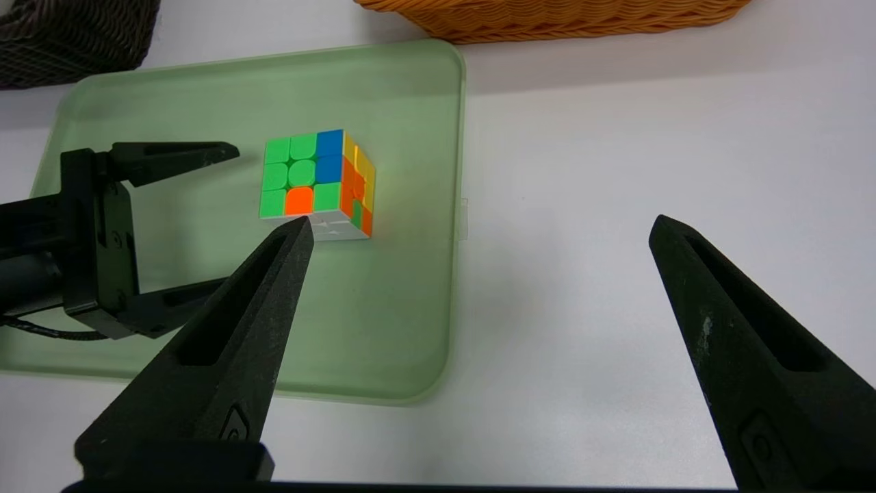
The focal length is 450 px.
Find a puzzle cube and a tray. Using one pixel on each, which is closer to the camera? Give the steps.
Puzzle cube: at (317, 175), depth: about 27.7 cm
Tray: at (381, 91), depth: about 35.4 cm
Compare the depths: 27.7 < 35.4
Closer: puzzle cube
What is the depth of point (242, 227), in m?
0.35
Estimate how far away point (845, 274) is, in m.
0.25
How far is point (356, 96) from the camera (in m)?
0.36
